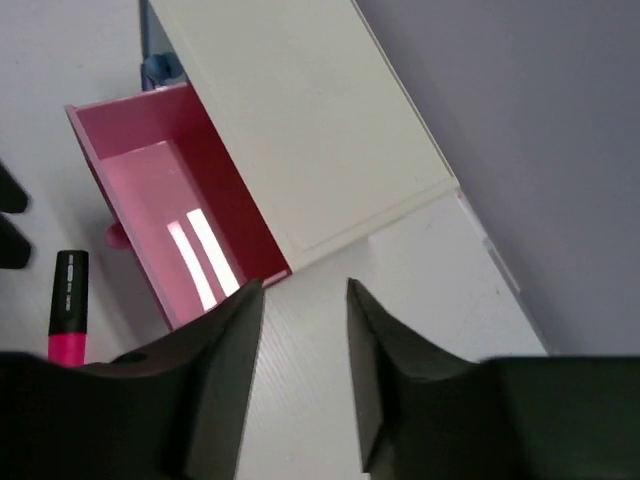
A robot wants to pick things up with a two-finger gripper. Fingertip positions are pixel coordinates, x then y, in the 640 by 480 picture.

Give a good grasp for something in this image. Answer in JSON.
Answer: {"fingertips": [[38, 305], [103, 303]]}

